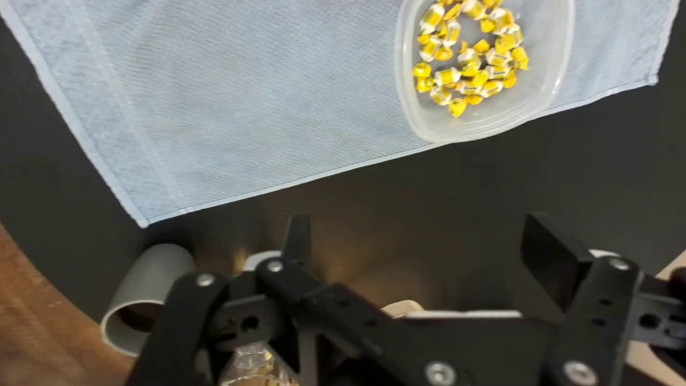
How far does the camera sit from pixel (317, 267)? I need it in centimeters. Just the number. 56.7
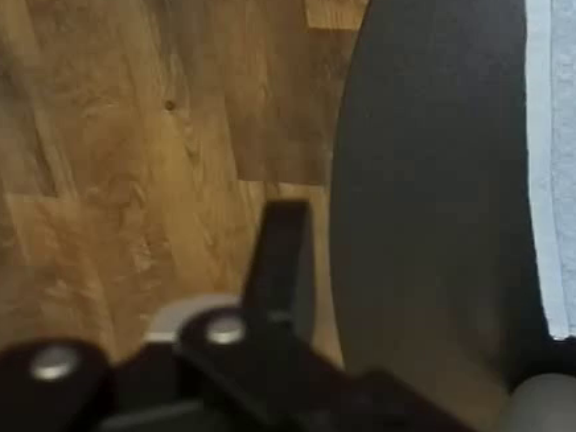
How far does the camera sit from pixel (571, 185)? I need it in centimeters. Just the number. 52.0
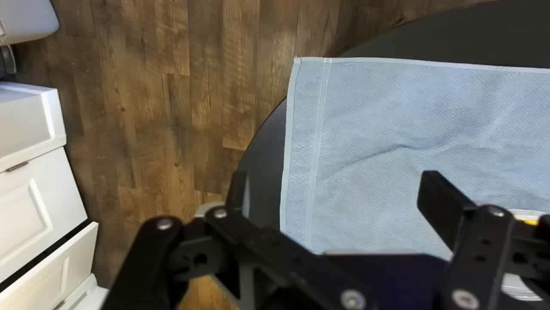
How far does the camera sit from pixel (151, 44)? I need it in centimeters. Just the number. 165.8
